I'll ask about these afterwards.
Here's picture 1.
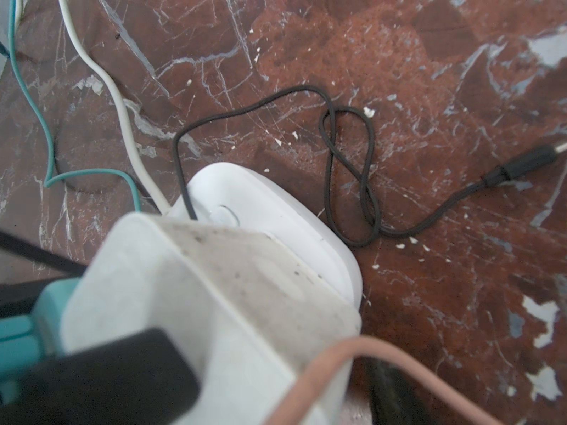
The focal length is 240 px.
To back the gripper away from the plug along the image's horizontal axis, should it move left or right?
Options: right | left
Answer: left
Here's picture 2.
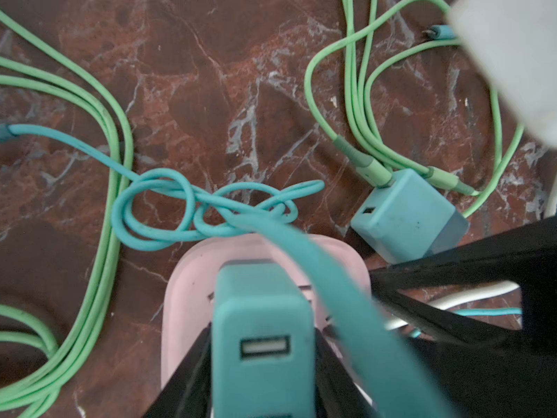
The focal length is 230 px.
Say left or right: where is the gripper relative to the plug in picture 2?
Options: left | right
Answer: left
